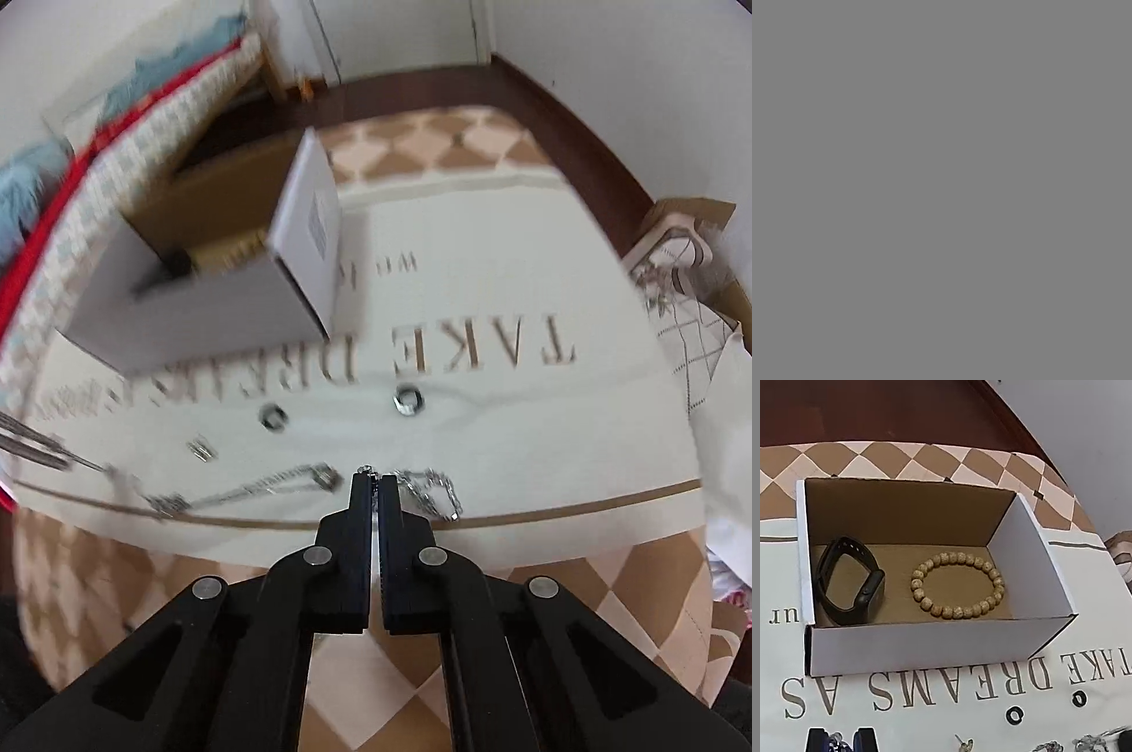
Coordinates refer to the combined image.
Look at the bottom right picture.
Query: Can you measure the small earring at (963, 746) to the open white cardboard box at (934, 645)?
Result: about 75 mm
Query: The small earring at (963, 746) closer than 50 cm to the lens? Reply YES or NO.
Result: YES
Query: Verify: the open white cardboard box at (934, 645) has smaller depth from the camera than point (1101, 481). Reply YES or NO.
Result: YES
